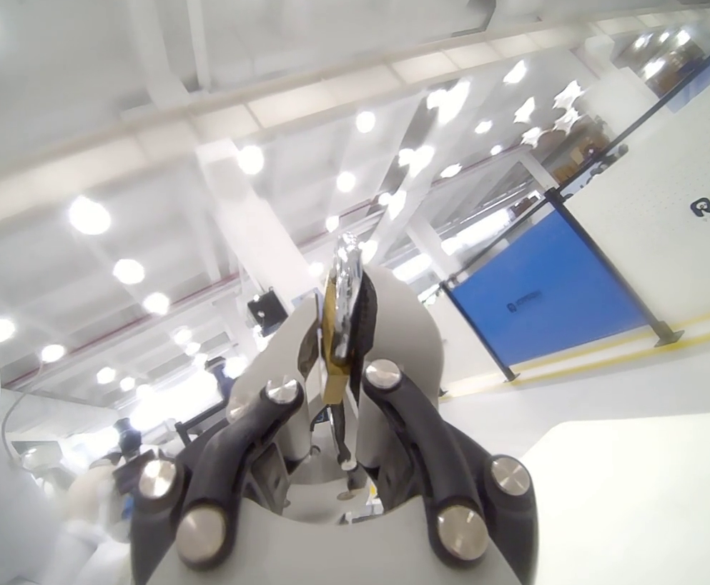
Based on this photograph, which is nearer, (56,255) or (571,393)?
(571,393)

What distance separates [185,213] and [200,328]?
8.395 ft

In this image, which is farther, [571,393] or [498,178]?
[498,178]

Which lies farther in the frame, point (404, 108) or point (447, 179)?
point (447, 179)

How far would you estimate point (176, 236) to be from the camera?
11.339 ft

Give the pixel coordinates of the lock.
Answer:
(332, 375)

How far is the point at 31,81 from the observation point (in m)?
1.978

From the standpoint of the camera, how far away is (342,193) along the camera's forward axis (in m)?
4.407

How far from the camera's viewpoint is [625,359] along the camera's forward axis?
218.0 cm

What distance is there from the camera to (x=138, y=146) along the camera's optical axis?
90.86 inches

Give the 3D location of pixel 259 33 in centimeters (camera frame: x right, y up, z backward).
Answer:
(-74.1, 199.9, -260.9)

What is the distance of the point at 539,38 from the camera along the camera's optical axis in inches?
152.74

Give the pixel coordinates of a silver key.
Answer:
(343,289)

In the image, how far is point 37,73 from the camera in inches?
77.39

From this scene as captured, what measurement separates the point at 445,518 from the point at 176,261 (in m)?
4.250

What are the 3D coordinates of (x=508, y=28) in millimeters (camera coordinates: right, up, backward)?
(1692, 2935, -3809)

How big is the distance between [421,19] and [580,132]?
3212 mm

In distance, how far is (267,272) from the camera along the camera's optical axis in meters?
2.386

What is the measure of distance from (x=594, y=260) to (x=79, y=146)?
3.526 meters
